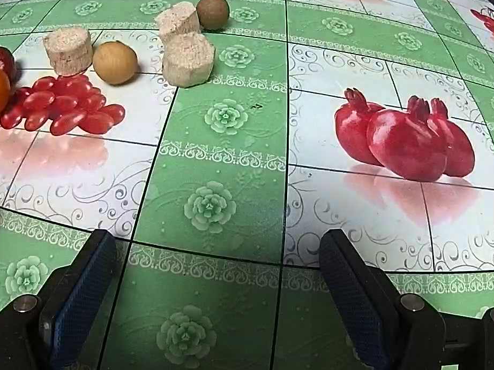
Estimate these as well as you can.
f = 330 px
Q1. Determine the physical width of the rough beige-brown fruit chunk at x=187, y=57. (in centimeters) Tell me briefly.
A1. Somewhere near 2.6 cm.

